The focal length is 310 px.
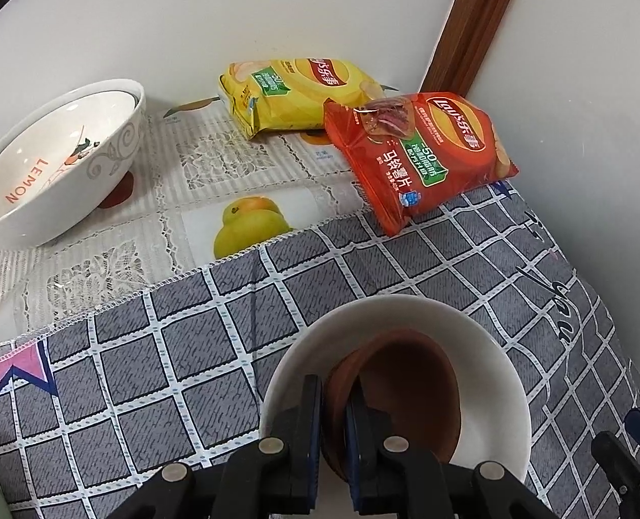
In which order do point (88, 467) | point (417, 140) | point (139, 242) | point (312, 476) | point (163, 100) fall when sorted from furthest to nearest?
point (163, 100) > point (417, 140) > point (139, 242) > point (88, 467) > point (312, 476)

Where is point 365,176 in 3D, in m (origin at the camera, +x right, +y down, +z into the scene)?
(0.032, -0.061, 0.222)

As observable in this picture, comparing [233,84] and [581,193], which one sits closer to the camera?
[233,84]

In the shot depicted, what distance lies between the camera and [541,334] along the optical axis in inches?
7.33

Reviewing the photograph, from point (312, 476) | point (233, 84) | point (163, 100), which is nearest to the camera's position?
point (312, 476)

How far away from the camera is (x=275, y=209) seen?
22.2 cm

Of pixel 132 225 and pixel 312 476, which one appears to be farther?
pixel 132 225

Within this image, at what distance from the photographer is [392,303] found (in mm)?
133

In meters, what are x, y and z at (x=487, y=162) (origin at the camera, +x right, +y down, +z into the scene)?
(0.152, -0.095, 0.249)

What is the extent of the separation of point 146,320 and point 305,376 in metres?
0.114

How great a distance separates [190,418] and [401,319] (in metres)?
0.119

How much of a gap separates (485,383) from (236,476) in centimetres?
12.5

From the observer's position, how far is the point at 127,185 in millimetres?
230

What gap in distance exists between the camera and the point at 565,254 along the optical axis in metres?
0.368

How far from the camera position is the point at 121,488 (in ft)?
0.351

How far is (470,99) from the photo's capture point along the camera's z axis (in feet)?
1.441

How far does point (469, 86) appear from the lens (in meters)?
0.426

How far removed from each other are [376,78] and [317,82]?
199 mm

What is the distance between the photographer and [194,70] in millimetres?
295

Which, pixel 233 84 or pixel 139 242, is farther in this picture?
pixel 233 84

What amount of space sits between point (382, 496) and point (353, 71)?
1.216ft

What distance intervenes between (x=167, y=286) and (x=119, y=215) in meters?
0.088

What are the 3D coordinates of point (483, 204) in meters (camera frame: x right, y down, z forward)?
(0.166, -0.062, 0.288)
